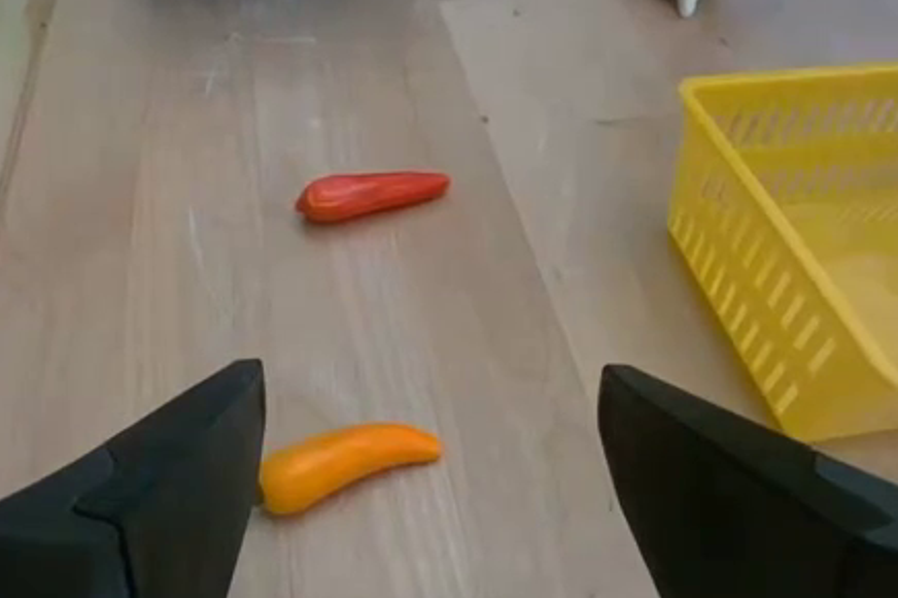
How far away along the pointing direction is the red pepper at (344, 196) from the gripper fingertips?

About 13.6 cm

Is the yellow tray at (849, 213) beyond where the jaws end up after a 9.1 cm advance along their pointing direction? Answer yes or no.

Yes

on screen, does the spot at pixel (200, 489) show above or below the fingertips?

Below

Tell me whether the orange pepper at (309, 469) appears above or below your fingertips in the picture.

Below

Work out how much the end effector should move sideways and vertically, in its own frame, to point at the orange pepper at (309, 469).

2.7 cm to the left, 5.2 cm down

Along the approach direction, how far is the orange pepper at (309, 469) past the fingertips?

About 4.9 cm

